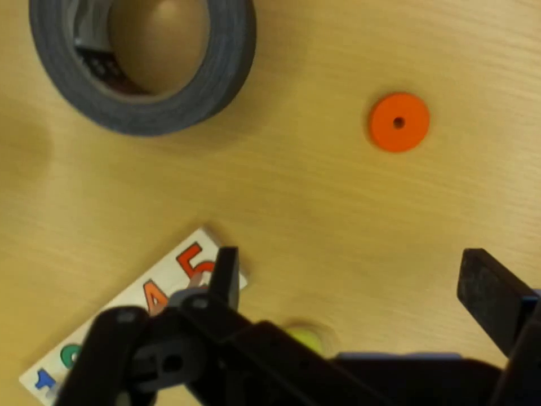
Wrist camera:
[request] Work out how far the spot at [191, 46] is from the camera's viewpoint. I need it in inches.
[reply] Roughly 10.7in from the viewpoint.
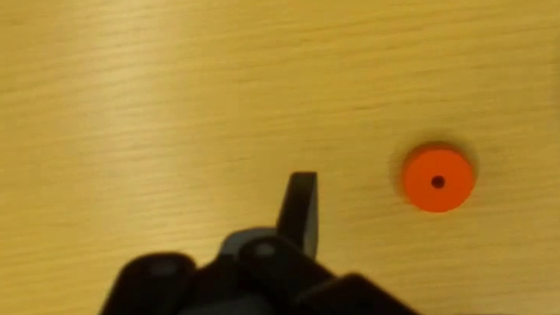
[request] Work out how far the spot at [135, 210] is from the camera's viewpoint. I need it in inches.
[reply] Roughly 12.9in from the viewpoint.
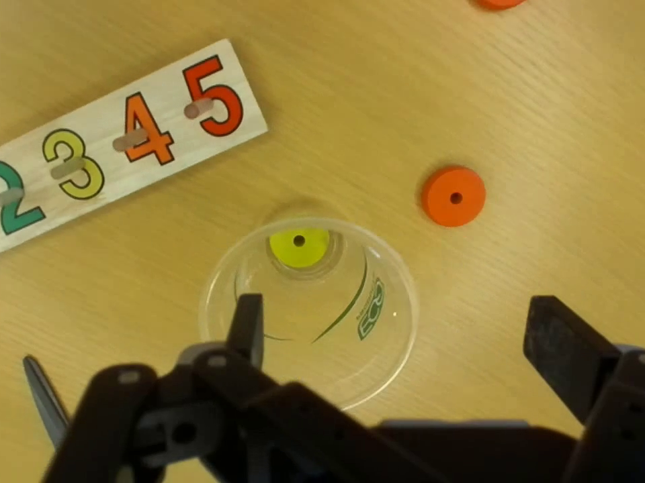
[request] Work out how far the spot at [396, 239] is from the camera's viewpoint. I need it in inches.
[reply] Roughly 12.6in from the viewpoint.
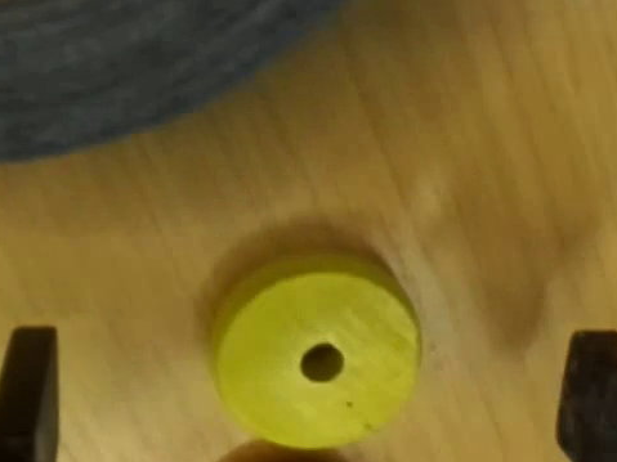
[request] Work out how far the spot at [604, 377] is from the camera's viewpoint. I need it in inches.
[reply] Roughly 6.2in from the viewpoint.
